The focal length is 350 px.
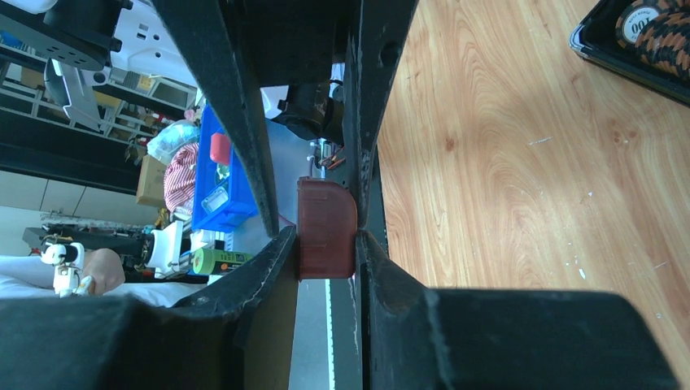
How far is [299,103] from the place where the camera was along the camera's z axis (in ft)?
1.515

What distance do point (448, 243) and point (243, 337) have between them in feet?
1.203

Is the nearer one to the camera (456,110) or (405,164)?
(456,110)

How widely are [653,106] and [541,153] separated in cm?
9.0

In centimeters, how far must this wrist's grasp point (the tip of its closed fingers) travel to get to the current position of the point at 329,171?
45.4

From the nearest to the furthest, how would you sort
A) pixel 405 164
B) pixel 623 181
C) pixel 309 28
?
pixel 309 28 → pixel 623 181 → pixel 405 164

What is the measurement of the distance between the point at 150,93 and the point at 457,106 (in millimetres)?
4554

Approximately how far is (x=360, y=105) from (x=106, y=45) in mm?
367

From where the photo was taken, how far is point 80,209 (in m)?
3.846

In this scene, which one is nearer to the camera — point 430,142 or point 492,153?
point 492,153

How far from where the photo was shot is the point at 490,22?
42.5cm

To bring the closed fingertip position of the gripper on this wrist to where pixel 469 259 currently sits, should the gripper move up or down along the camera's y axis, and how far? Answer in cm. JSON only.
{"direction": "down", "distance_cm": 5.5}

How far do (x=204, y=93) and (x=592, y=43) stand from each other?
1.114 ft

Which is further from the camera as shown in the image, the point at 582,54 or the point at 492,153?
the point at 492,153

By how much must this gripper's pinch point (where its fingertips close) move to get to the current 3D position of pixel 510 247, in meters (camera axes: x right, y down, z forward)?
(0.176, 0.037, 0.200)

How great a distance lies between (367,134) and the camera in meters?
0.139

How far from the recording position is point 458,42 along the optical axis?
0.456 meters

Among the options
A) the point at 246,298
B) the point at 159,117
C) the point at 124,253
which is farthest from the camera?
the point at 159,117

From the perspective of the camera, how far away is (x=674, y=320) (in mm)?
252

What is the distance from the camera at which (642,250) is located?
0.272 m

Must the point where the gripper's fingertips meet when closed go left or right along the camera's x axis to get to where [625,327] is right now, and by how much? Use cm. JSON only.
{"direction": "right", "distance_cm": 3.2}

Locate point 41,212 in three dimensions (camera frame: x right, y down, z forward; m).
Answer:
(-3.185, 0.207, 3.673)

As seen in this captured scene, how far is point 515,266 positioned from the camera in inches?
13.43

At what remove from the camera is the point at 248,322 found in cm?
6.8

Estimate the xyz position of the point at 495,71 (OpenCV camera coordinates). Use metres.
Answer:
(0.180, -0.141, 0.405)

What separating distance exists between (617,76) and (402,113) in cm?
25.1

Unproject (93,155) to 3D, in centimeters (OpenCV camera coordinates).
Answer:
(-287.8, -43.5, 401.0)
